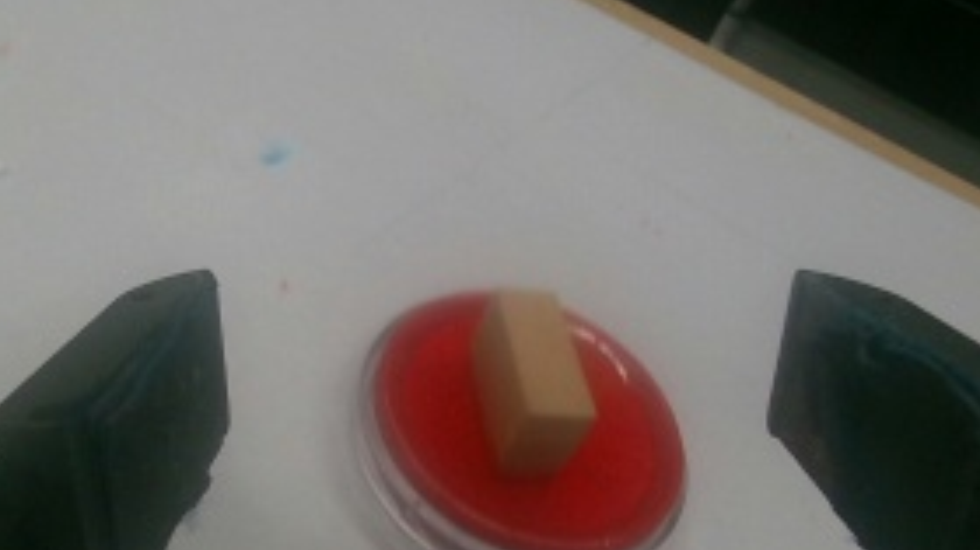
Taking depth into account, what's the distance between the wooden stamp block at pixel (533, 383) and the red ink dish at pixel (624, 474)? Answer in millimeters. 36 millimeters
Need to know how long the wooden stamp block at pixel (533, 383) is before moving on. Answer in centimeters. 3.9 centimeters
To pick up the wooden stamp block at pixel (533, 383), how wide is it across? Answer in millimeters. 25 millimeters
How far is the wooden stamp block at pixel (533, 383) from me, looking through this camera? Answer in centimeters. 15.4 centimeters
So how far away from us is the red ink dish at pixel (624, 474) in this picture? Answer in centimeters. 17.1 centimeters
